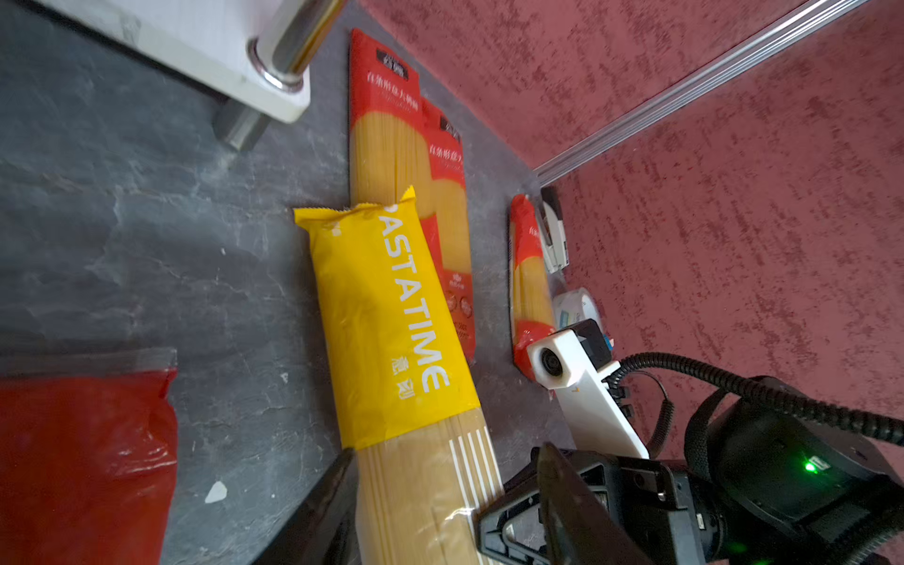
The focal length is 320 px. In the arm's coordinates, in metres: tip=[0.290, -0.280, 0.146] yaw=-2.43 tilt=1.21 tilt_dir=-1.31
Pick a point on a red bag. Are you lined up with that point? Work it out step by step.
Red bag: pixel (86, 410)
Going straight down, the gripper lands at: (254, 475)
Error right in the image ~ -0.074 m
Error up in the image ~ 0.018 m
Image right, in the arm's axes = (cos(yaw), sin(yaw)) = (cos(-2.43), sin(-2.43)) = (-0.757, -0.653)
Image up, in the arm's axes = (-sin(yaw), cos(yaw)) = (0.653, -0.757)
Move = error right * image right + error up * image up = -0.074 * (-0.757, -0.653) + 0.018 * (0.653, -0.757) = (0.068, 0.035) m
Target = tip + move = (0.290, -0.280) + (0.068, 0.035) = (0.358, -0.245) m
Distance to move = sqrt(0.068**2 + 0.035**2) = 0.076 m
Lined up (within 0.02 m)? 0.076 >= 0.02, so no
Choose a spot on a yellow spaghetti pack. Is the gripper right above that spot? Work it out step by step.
Yellow spaghetti pack: pixel (403, 385)
Going straight down, the gripper lands at: (254, 475)
Error right in the image ~ 0.043 m
Error up in the image ~ 0.041 m
Image right, in the arm's axes = (cos(yaw), sin(yaw)) = (cos(-2.43), sin(-2.43)) = (-0.757, -0.653)
Image up, in the arm's axes = (-sin(yaw), cos(yaw)) = (0.653, -0.757)
Move = error right * image right + error up * image up = 0.043 * (-0.757, -0.653) + 0.041 * (0.653, -0.757) = (-0.006, -0.059) m
Target = tip + move = (0.290, -0.280) + (-0.006, -0.059) = (0.284, -0.339) m
Distance to move = sqrt((-0.006)**2 + (-0.059)**2) = 0.059 m
Lined up (within 0.02 m)? 0.059 >= 0.02, so no
